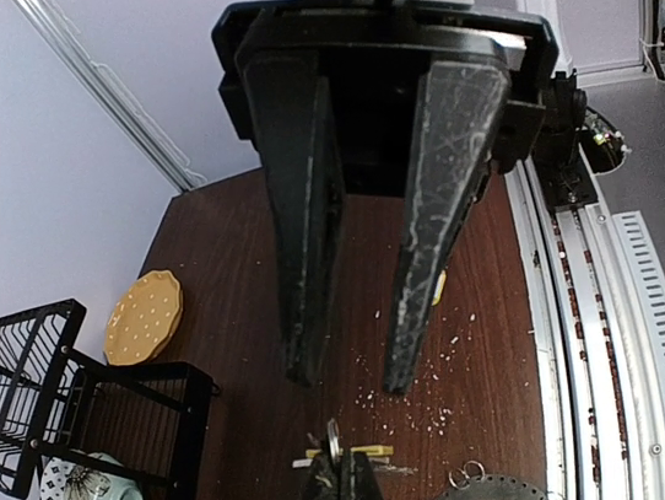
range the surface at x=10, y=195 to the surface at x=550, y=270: 31.9 inches
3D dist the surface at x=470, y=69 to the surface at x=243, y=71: 2.2 inches
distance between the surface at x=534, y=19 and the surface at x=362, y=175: 3.0 inches
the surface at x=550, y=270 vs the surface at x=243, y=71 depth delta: 13.0 inches
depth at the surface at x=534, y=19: 3.7 inches
